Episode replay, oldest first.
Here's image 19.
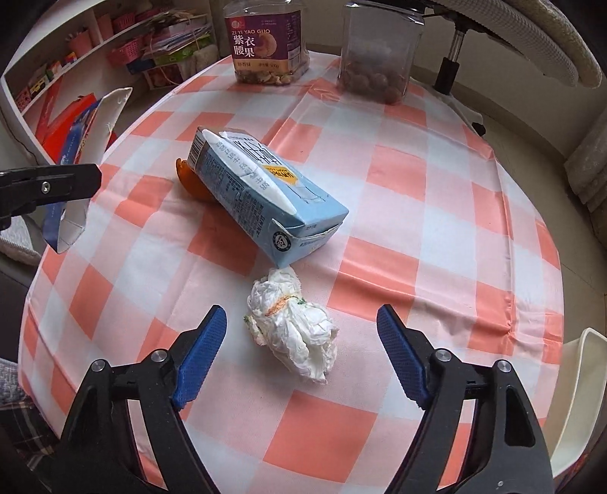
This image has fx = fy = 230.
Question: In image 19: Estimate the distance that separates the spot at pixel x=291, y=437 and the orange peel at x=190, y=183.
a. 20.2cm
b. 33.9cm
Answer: a. 20.2cm

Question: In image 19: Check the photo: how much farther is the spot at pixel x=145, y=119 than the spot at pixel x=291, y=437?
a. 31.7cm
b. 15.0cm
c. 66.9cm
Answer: b. 15.0cm

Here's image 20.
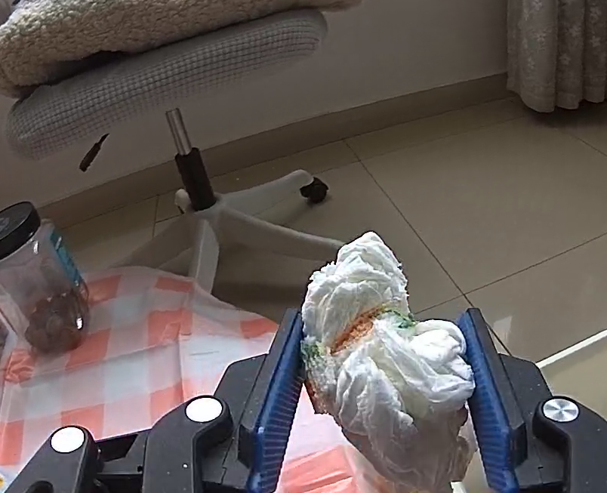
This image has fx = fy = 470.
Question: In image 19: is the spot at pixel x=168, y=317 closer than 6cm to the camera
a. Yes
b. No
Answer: b. No

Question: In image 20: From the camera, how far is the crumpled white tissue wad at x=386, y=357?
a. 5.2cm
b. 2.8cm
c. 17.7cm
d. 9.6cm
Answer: d. 9.6cm

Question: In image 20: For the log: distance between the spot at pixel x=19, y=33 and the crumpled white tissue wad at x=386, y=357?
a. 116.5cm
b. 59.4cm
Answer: b. 59.4cm

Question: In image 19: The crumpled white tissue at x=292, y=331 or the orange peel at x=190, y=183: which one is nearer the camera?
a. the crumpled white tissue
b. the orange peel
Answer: a. the crumpled white tissue

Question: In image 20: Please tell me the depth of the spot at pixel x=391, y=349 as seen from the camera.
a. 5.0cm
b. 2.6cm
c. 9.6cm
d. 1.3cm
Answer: c. 9.6cm

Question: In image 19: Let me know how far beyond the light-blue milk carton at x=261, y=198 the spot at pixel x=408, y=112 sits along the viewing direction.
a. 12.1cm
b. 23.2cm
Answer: a. 12.1cm

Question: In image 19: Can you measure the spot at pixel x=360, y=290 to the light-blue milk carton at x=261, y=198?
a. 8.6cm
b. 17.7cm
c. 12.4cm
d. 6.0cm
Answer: a. 8.6cm

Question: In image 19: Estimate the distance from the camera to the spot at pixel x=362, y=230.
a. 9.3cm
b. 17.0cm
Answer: b. 17.0cm

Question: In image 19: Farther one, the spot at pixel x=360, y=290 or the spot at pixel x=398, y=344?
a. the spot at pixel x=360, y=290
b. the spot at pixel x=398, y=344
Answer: a. the spot at pixel x=360, y=290

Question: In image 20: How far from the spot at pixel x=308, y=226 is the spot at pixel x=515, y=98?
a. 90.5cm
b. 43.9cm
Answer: a. 90.5cm

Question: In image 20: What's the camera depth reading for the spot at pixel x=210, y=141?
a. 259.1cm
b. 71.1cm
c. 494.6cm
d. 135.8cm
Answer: d. 135.8cm

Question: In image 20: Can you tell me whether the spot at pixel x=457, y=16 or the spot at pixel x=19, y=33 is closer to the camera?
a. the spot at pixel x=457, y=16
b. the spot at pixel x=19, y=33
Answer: b. the spot at pixel x=19, y=33

